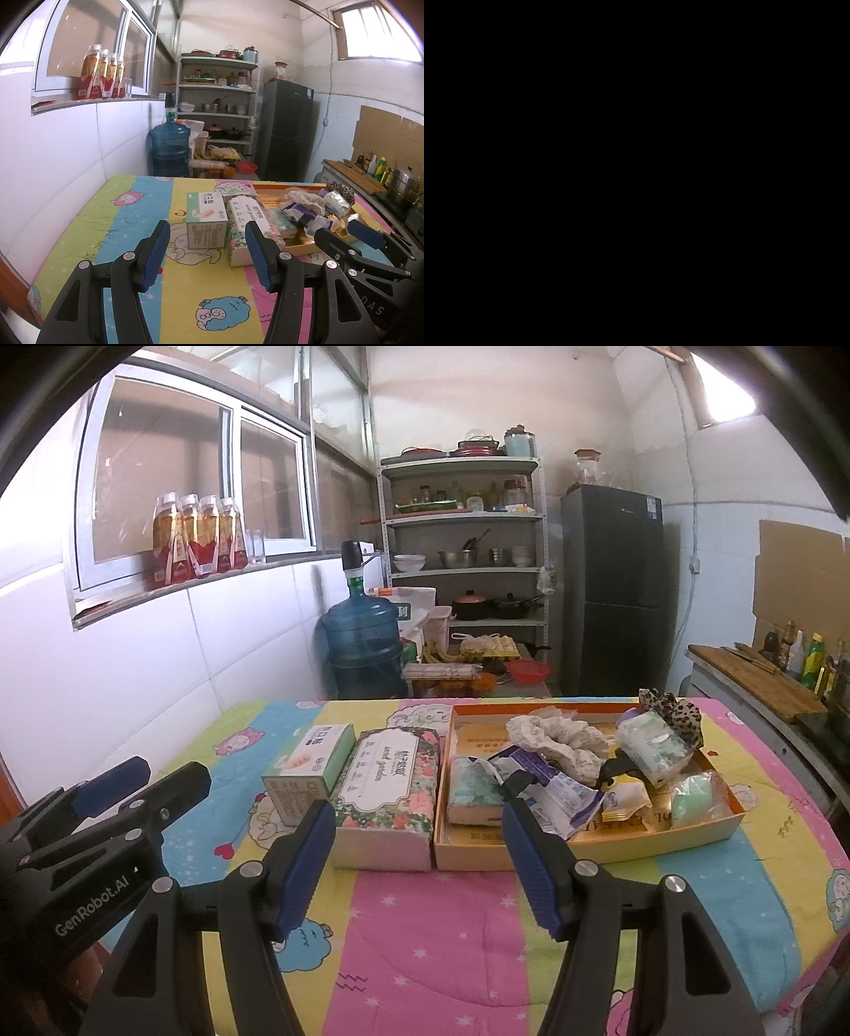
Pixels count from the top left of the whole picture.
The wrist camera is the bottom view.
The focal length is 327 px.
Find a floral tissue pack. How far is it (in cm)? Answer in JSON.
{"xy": [388, 787], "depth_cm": 25.0}
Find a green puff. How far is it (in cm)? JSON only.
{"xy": [694, 803], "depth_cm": 20.3}
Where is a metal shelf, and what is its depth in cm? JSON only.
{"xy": [467, 571], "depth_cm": 185.5}
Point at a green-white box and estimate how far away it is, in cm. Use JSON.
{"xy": [311, 766], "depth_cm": 26.8}
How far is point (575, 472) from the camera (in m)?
1.64
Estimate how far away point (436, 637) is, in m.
1.50
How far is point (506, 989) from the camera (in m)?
0.14
